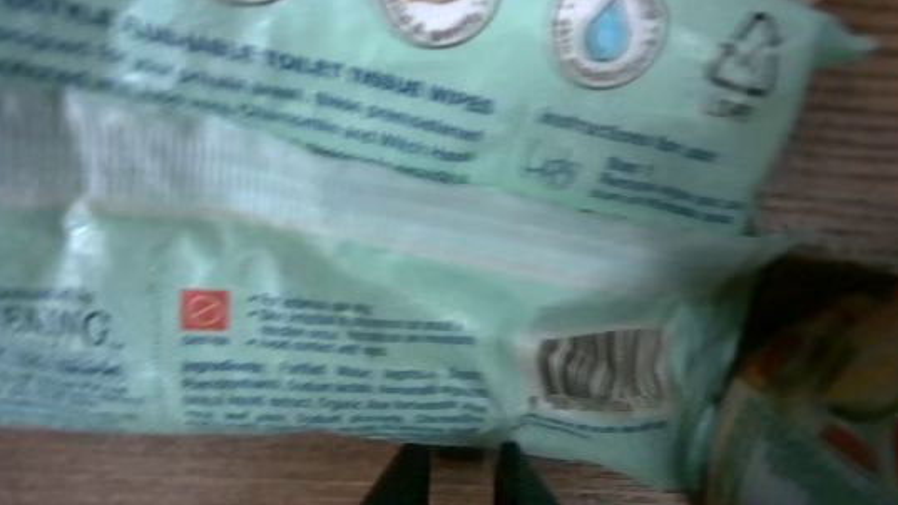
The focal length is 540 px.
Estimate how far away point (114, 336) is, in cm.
7.8
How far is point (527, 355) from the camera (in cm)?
8.8
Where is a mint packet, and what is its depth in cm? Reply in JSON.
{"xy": [204, 280], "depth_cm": 7.9}
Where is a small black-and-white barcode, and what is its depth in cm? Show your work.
Location: (597, 365)
Endpoints: (537, 367), (656, 367)
Size in pixels = 656 - 537 = 119 px
Physical size: about 2.0 cm
Distance from the camera = focal length * physical size / size in pixels = 540 * 2.0 / 119 = 9.1 cm
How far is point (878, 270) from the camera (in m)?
0.100
